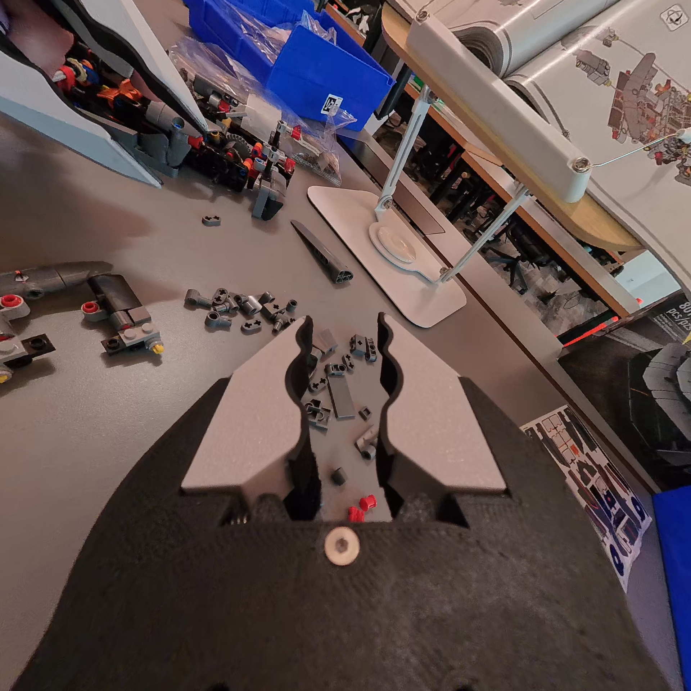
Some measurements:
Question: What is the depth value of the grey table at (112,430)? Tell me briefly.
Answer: Close to 13.4 centimetres.

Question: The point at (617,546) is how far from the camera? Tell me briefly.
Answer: 28.2 centimetres, roughly.

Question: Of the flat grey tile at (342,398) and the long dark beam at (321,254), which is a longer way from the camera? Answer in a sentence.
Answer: That would be the long dark beam.

